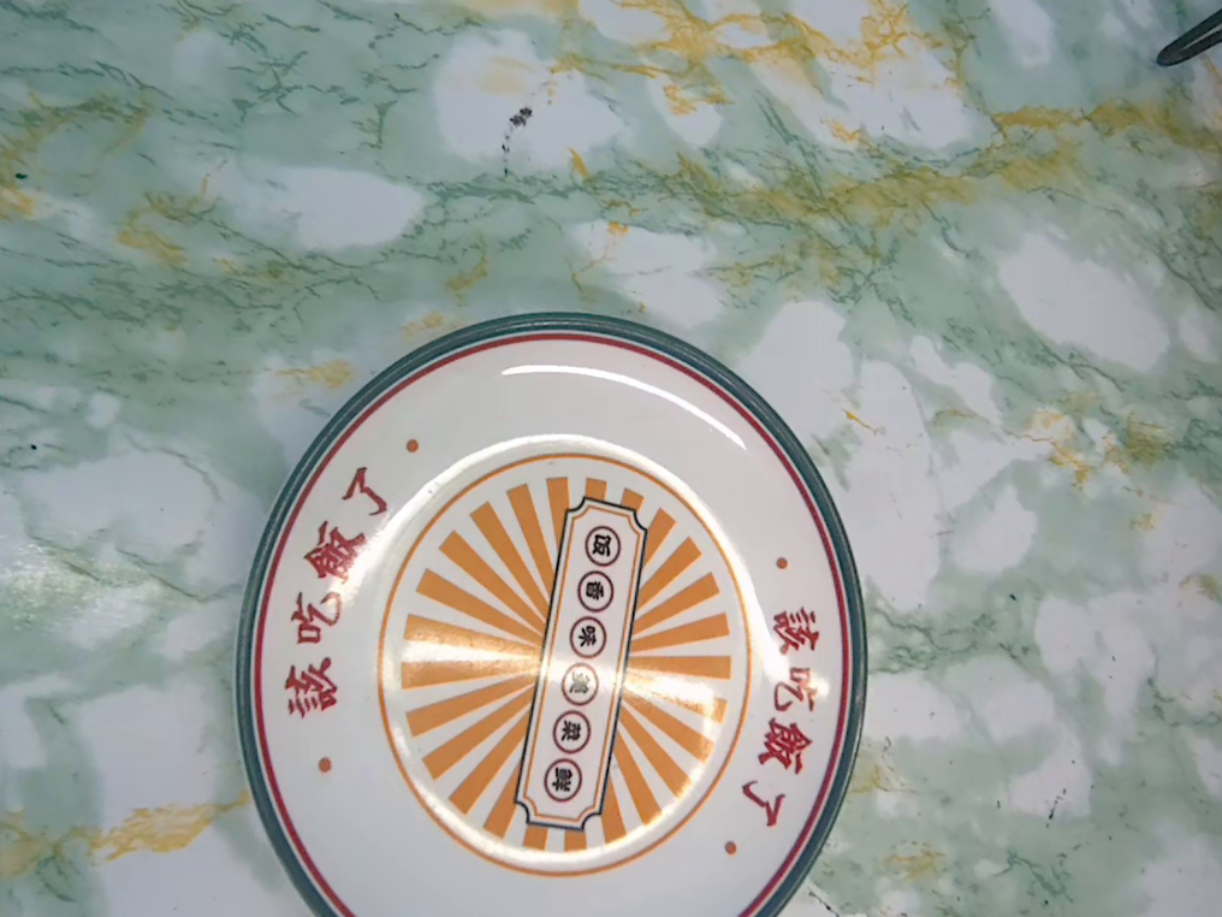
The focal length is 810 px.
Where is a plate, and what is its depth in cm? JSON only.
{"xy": [557, 642], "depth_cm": 23.3}
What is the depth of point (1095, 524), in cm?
30.7
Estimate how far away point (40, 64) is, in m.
0.212
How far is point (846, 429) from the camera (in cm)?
27.7
